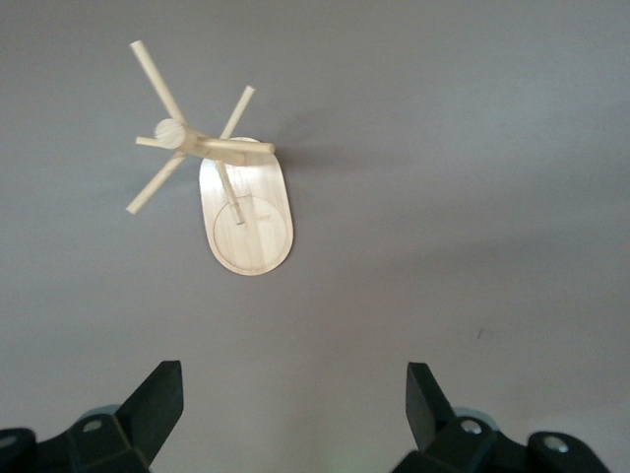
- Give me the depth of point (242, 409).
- 670 mm
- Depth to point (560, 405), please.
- 676 mm
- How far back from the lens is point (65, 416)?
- 668 mm
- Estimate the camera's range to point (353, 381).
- 665 mm
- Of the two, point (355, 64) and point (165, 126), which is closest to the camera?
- Point (165, 126)
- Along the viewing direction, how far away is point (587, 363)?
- 664 mm
